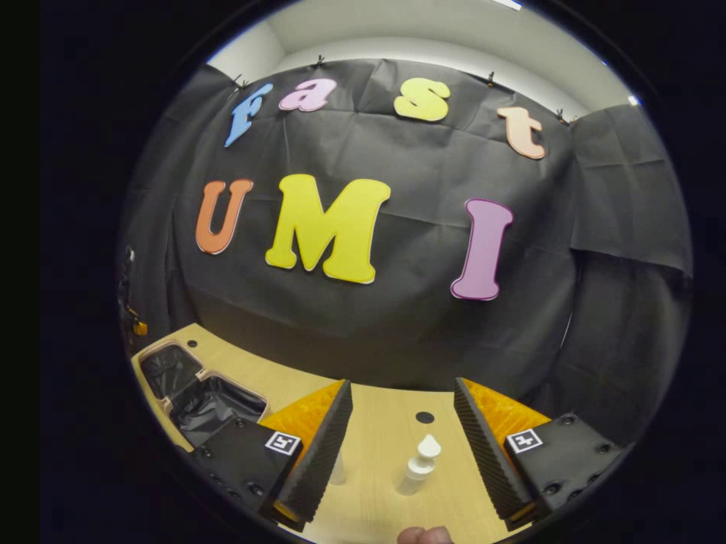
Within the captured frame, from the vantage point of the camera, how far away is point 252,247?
724 mm

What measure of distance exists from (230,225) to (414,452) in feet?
2.885

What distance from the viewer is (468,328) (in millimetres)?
689

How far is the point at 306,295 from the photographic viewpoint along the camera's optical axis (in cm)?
72.9

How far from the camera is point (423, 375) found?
723mm

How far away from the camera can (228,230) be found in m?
0.706

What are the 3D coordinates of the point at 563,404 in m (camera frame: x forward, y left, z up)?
(0.583, -0.752, -0.569)

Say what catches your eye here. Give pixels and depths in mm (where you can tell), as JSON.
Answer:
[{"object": "open suitcase", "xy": [199, 389]}, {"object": "table", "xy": [380, 423], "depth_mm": 526}, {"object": "white skincare bottle", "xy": [418, 467], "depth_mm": 251}]

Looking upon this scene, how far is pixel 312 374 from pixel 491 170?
939 mm

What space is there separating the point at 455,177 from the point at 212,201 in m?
0.766

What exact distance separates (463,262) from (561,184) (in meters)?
0.530

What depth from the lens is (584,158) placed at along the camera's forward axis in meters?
0.582

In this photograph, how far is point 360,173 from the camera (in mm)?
673

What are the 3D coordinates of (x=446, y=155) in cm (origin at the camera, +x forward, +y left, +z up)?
(64.0, -23.2, 40.5)

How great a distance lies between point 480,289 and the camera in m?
0.660
